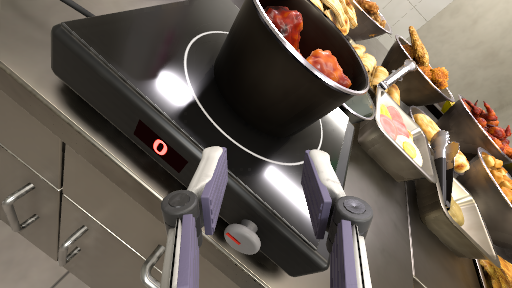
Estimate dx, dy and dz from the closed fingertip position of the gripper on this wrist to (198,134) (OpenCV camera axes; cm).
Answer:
(-5.0, -2.7, 5.6)

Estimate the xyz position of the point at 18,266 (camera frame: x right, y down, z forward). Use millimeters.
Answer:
(-746, 385, 760)

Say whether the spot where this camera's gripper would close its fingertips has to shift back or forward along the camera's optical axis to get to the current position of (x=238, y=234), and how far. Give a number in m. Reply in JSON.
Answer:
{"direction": "forward", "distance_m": 0.055}

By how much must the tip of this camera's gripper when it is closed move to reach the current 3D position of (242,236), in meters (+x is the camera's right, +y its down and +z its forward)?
(-0.016, 0.053, 0.054)

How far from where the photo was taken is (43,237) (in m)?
0.593

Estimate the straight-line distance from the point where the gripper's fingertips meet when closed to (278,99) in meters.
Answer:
0.085

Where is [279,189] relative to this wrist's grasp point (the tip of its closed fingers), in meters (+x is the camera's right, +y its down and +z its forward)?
(0.015, 0.020, 0.075)

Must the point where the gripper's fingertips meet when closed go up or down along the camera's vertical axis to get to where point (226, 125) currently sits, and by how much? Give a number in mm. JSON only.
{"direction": "up", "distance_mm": 36}

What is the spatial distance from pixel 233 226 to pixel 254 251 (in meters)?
0.027

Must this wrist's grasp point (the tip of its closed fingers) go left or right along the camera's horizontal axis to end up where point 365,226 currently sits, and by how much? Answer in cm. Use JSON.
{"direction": "right", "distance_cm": 3.8}

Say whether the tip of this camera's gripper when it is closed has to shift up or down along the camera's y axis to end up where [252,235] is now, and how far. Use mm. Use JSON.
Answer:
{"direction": "down", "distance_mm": 52}

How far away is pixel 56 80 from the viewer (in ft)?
0.701

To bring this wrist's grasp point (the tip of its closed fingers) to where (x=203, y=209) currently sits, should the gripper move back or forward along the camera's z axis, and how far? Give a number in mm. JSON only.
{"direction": "back", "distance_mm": 28}

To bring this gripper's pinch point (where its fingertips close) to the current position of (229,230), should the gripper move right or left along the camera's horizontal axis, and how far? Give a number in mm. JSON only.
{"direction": "left", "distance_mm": 26}

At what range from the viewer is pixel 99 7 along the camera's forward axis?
285mm

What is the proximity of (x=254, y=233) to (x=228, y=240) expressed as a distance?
0.026 meters

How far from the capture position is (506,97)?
4.380 m

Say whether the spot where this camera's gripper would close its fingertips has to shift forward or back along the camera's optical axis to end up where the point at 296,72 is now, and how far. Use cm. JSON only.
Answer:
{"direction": "forward", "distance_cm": 4.1}

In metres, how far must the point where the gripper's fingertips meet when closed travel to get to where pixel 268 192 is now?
0.070

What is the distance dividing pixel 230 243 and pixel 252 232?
27 mm
